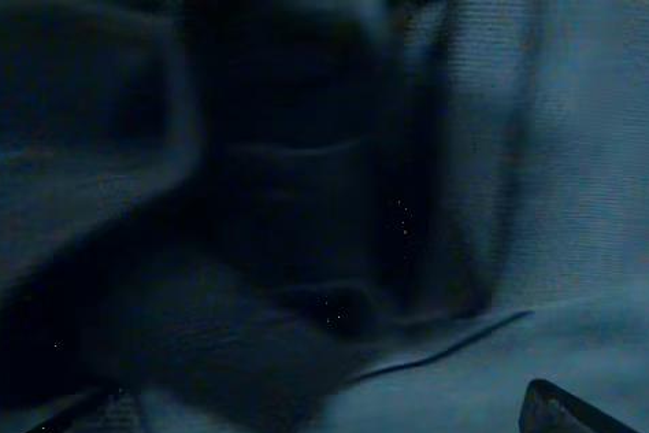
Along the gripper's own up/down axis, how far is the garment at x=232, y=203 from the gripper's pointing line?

Up: 3.5 centimeters.

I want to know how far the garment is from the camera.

Roughly 10.5 centimeters.

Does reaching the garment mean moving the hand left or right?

Left.

